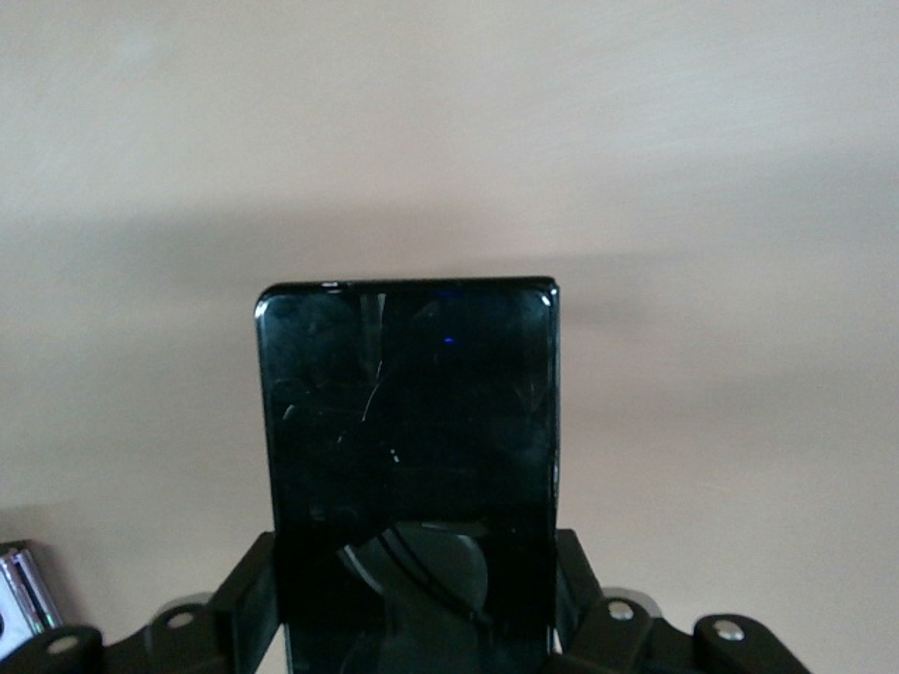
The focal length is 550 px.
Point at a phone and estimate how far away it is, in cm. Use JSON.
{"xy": [410, 392], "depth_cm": 12.9}
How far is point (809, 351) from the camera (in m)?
0.21
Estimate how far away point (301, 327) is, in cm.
12.7
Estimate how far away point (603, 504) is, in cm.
23.4
